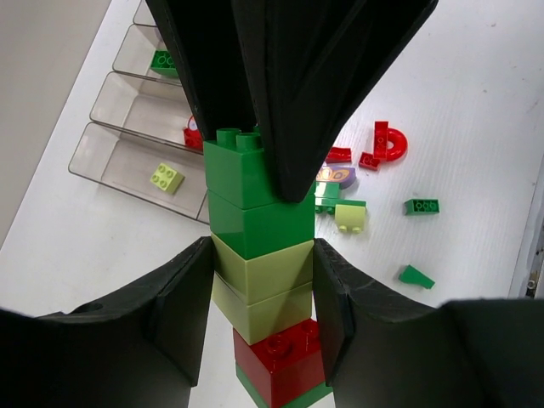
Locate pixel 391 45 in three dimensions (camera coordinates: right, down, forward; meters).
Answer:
(0.035, -0.050, 0.100)

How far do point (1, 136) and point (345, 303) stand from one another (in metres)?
0.606

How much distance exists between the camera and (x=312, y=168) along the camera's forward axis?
0.370 feet

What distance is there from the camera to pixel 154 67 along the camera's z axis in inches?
19.59

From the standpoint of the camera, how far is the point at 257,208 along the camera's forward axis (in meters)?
0.115

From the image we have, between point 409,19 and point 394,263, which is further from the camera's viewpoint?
point 394,263

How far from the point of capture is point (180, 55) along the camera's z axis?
11.1 centimetres

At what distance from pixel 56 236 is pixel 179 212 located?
0.216 metres

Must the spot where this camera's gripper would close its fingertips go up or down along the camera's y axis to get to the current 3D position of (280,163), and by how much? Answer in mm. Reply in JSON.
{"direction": "up", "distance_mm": 30}

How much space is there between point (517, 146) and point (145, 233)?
1.571 feet

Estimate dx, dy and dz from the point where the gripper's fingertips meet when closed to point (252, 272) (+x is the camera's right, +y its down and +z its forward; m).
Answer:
(-0.002, 0.007, -0.029)

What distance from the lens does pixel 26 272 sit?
0.513 m

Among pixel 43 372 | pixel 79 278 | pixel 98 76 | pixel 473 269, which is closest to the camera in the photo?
pixel 43 372

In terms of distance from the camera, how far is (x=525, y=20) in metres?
0.396

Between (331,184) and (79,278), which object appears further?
(79,278)

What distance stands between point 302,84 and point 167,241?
1.329ft

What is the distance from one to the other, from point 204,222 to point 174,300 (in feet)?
1.206

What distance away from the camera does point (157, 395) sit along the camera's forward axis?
79 millimetres

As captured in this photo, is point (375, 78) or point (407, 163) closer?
point (375, 78)

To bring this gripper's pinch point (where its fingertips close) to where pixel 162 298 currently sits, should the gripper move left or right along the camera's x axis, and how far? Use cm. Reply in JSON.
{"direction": "left", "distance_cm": 2.2}

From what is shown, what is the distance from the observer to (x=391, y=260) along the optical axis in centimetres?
38.0

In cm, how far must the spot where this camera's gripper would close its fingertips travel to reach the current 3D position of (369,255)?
26.8

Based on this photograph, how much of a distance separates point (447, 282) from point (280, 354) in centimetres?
30.3

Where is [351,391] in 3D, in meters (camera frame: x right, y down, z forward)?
(0.018, 0.042, 0.077)

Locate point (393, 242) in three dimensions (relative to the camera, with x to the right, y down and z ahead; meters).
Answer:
(0.137, 0.039, 0.383)

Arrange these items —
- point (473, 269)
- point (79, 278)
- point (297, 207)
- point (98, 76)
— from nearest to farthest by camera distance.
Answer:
point (297, 207), point (473, 269), point (79, 278), point (98, 76)

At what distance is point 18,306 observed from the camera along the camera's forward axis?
1.651 ft
